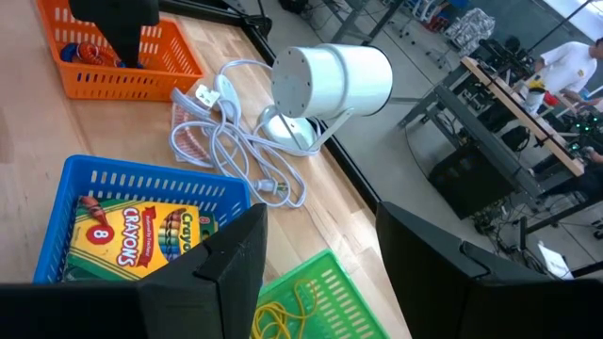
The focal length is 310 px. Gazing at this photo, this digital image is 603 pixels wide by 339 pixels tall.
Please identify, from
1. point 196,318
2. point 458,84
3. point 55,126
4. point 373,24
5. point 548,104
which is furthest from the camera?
point 373,24

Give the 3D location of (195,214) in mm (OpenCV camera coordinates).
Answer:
(-100, 43, 291)

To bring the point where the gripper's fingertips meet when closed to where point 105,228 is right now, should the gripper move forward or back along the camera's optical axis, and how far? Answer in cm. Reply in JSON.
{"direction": "forward", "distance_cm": 12.9}

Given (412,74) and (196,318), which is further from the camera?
(412,74)

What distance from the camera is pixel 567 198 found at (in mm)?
3034

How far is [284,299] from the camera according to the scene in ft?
1.060

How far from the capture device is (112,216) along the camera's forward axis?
247mm

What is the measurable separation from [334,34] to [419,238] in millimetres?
3569

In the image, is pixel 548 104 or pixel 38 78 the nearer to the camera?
pixel 38 78

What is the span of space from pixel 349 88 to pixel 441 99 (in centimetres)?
264.2

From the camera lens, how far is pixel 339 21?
3430 mm

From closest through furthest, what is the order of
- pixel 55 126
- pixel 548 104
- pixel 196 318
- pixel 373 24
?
pixel 196 318 < pixel 55 126 < pixel 548 104 < pixel 373 24

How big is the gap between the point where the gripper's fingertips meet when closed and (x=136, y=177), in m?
0.219

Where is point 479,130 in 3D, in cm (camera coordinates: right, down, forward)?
(142.8, -30.4, 245.3)

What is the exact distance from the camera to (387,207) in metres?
0.101

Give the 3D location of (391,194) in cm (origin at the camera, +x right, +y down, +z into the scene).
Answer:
(66.2, 19.1, 225.4)

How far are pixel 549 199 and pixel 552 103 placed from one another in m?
1.329

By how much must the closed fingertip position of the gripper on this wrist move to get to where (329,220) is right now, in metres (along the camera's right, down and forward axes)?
(0.029, 0.056, 0.327)

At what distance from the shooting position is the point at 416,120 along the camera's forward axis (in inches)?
133.71

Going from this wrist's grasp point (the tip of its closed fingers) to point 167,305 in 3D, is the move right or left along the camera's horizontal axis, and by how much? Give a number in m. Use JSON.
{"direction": "left", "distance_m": 0.028}

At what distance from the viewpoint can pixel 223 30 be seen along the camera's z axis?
0.595 m

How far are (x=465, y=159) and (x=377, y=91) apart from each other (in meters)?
2.381

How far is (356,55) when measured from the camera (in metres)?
0.415

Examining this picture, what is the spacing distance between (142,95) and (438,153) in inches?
128.12

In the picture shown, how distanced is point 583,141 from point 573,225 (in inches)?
78.18

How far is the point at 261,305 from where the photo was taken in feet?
0.988
